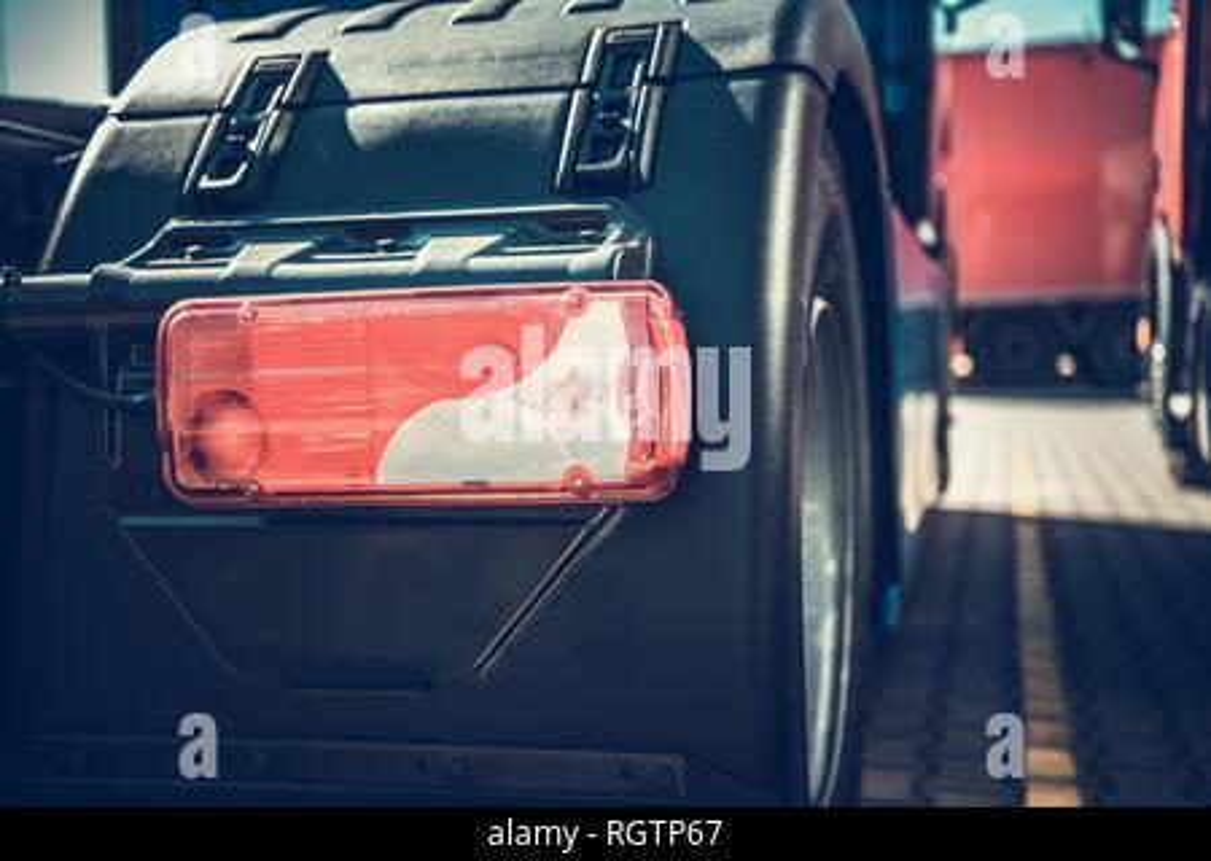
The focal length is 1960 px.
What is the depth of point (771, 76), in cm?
164.0
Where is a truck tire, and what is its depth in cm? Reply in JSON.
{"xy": [835, 501], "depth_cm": 218.7}
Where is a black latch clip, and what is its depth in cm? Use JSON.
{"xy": [620, 108], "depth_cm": 165.2}
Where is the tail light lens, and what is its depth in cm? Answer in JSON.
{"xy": [423, 396], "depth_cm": 154.2}
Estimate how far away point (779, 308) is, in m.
1.594
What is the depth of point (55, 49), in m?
1.977
